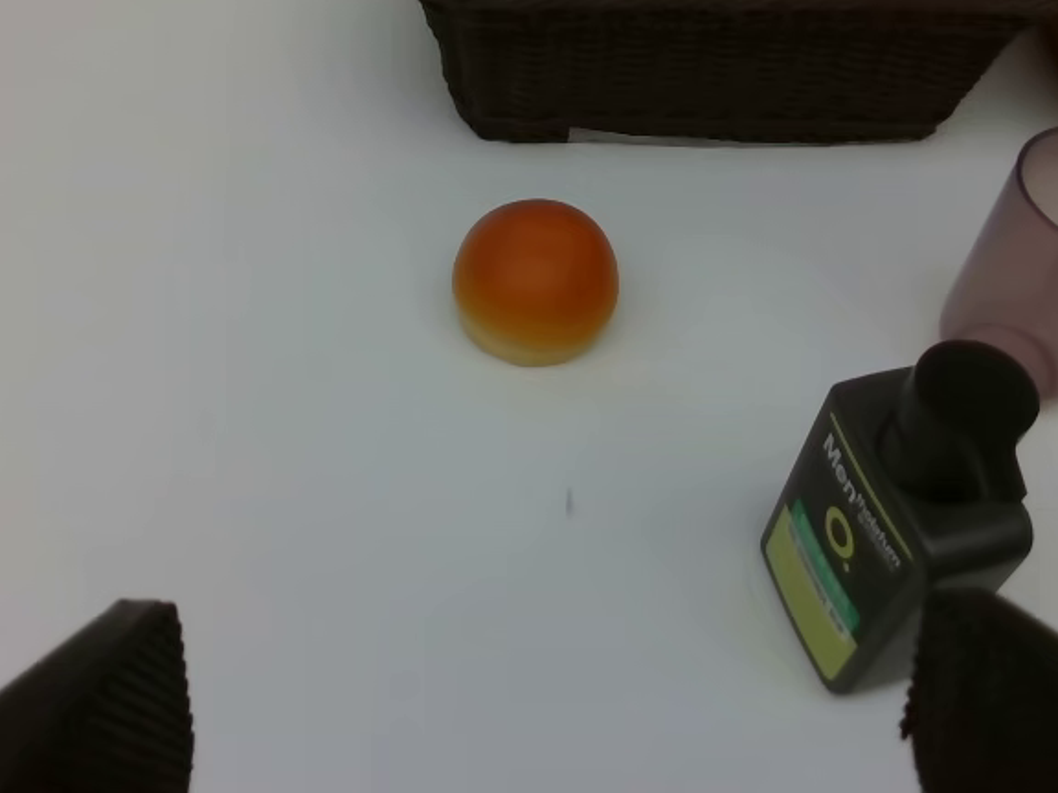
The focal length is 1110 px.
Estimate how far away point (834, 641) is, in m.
0.359
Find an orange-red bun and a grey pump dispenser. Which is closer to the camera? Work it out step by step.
Orange-red bun: pixel (537, 279), depth ≈ 42.1 cm
Grey pump dispenser: pixel (902, 547), depth ≈ 30.6 cm
Compare the depths: 30.6 < 42.1
Answer: grey pump dispenser
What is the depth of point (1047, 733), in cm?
8.7
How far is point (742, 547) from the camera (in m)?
0.407
